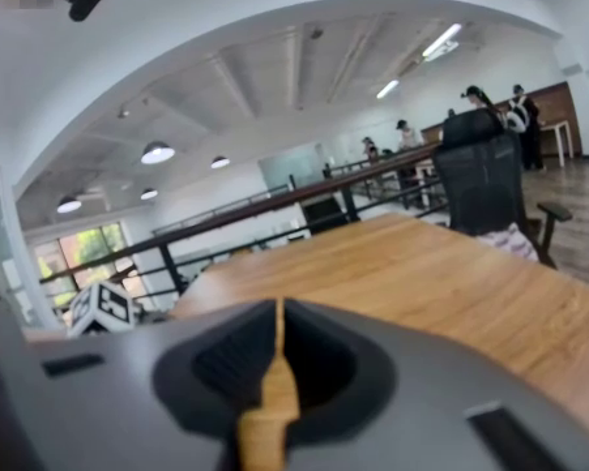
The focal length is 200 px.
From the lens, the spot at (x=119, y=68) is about 787 mm away.
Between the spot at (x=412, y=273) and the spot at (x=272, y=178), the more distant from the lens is the spot at (x=272, y=178).
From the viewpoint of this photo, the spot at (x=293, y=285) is 599 mm away.
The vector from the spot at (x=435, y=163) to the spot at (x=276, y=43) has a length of 3731 mm.
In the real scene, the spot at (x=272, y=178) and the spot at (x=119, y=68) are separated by 5842 mm, point to point.
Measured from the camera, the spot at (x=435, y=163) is 962 mm away.
